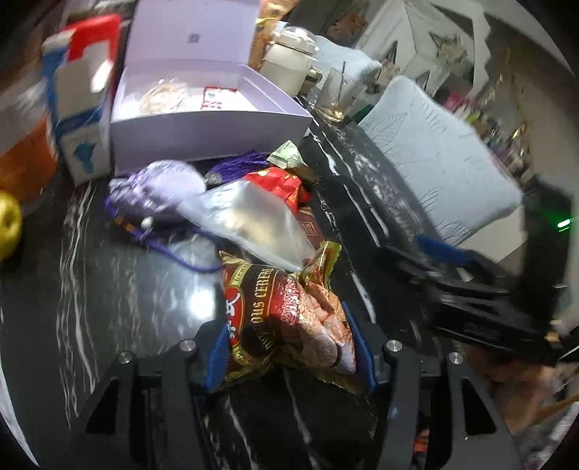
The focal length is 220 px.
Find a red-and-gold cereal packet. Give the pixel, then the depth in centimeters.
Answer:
[289, 317], 8.6 centimeters

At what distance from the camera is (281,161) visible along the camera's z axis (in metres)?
0.20

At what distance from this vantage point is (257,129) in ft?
0.70

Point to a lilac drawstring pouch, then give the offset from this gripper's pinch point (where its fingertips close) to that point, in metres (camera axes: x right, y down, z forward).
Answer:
[159, 184], offset (-0.090, -0.077, 0.002)

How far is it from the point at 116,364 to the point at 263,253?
107 millimetres

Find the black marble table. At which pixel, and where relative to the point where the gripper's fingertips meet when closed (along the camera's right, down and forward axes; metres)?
(126,289), offset (-0.107, -0.005, -0.014)

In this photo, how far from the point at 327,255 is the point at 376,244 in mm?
154

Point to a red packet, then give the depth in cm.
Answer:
(282, 184), 17.7 cm

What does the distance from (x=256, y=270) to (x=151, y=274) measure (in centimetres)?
8.2

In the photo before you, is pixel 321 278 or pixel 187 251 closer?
pixel 321 278

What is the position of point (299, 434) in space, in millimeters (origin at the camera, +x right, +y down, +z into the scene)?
(7, 125, 107)

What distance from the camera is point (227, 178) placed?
198 mm

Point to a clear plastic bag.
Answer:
(250, 224)

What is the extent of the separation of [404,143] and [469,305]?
50.1cm

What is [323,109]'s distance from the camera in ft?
1.33

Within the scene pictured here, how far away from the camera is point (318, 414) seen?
0.12 metres

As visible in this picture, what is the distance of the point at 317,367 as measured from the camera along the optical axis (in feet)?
0.28

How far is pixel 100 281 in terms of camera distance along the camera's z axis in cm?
11.0

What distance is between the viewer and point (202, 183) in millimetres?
169

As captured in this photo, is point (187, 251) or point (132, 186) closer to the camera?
point (132, 186)

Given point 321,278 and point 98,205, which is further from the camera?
point 98,205

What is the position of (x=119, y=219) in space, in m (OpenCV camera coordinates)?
(-0.117, -0.017, 0.121)
